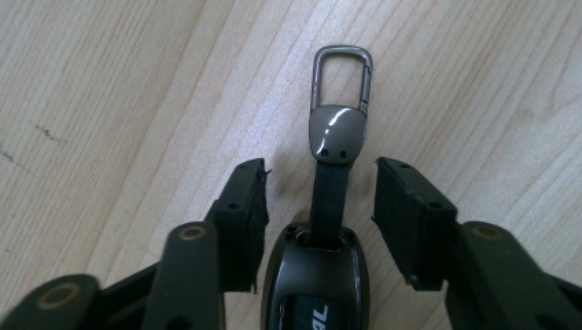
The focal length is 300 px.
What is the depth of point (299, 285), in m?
0.088
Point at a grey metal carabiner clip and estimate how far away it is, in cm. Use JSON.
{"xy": [336, 120], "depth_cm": 9.3}
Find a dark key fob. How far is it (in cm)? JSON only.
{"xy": [316, 296], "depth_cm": 8.8}
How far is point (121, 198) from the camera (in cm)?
13.1
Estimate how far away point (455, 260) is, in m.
0.067
